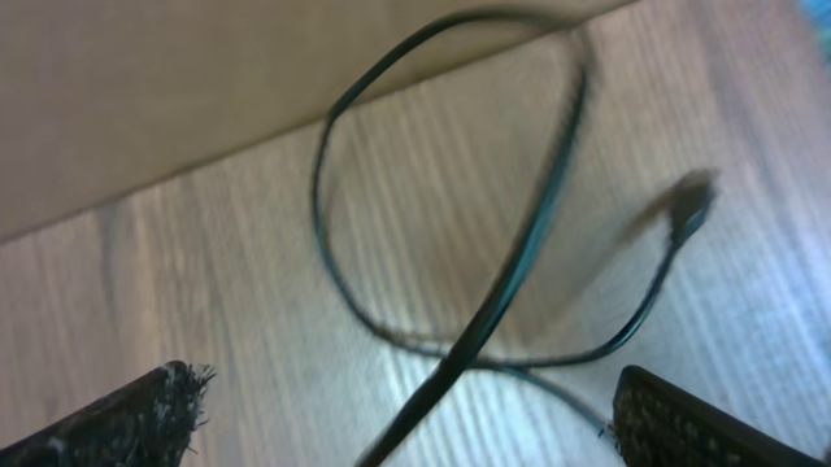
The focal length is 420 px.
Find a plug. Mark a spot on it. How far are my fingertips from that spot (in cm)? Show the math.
Where the fingertips would meet: pixel (410, 385), depth ≈ 9.5 cm
Plug: pixel (694, 195), depth ≈ 21.5 cm
Forward = object depth − fingertip depth = 21.5 − 9.5 = 12.0 cm
Right of the fingertips ≈ 14.5 cm
Down from the fingertips ≈ -5.3 cm
Straight-line distance = √(forward² + right² + down²) = √(12.0² + 14.5² + (-5.3)²) = 19.6 cm
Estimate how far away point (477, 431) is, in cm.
22.3
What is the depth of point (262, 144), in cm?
25.5
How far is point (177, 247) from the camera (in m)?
0.260
